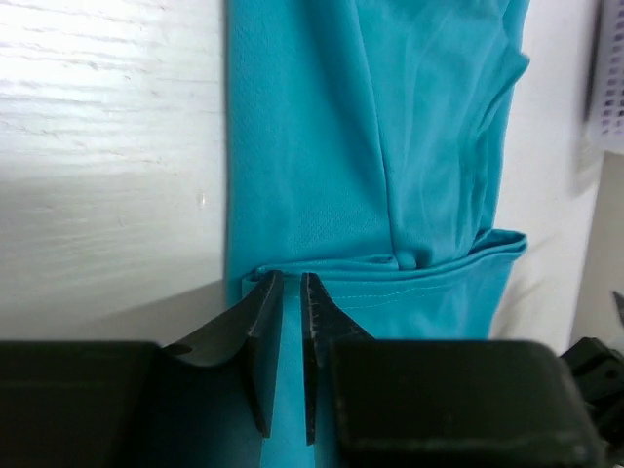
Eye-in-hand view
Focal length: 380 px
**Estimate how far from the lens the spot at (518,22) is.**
24.1 cm

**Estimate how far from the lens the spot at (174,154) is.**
12.4 cm

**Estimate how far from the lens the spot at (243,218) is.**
14.2 cm

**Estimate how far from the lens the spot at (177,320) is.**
13.6 cm

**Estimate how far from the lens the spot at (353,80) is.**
15.2 cm

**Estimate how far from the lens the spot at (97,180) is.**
11.0 cm

